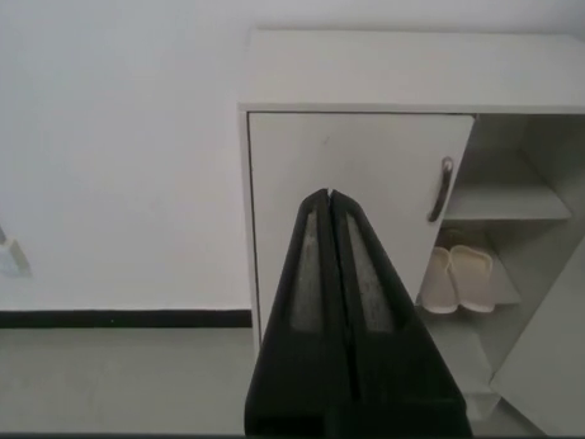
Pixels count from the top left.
Looking through the camera, the spot at (132, 310) is about 105 cm away.
From the camera's viewpoint, the closer of the spot at (316, 166) and the spot at (500, 221) is the spot at (316, 166).
The 3D distance between the spot at (107, 47) and the spot at (132, 310) comes to 65 cm.
The difference in camera distance, the spot at (107, 47) minus the spot at (326, 122), is 22 cm.
Between the spot at (553, 395) and the spot at (513, 414), the nearer to the camera turns out to be the spot at (553, 395).
